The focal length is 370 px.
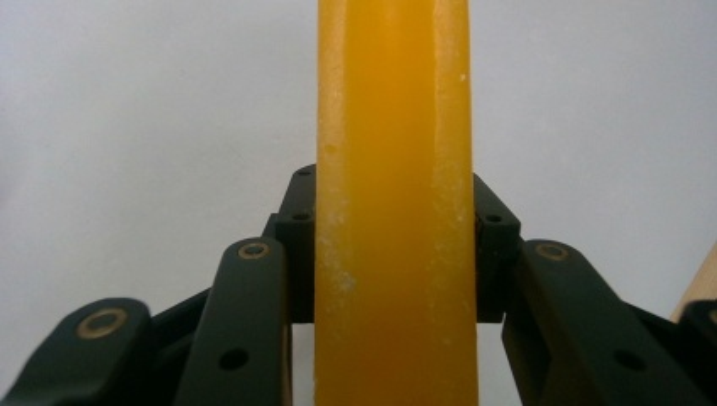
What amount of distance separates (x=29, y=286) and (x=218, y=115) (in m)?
0.108

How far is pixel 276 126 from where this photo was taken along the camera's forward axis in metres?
0.177

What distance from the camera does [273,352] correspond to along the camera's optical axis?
53mm

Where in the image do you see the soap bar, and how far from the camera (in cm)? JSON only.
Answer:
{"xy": [394, 210], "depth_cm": 7.5}

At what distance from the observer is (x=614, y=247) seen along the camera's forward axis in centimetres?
18.6

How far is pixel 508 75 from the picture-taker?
19.5 centimetres

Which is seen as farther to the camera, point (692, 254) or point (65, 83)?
point (692, 254)

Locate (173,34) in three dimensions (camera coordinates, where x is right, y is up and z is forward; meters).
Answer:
(-0.090, 0.082, 0.178)

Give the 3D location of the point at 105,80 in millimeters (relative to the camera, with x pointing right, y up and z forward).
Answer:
(-118, 57, 171)

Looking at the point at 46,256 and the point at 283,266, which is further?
the point at 46,256

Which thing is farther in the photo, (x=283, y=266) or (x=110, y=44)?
(x=110, y=44)

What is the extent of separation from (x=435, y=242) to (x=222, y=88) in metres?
0.145

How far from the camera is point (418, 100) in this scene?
7.7cm

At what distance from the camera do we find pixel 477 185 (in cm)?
10.0

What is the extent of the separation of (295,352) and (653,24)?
0.868ft

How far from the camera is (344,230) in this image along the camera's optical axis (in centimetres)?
7.5

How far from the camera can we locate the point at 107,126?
0.168 m
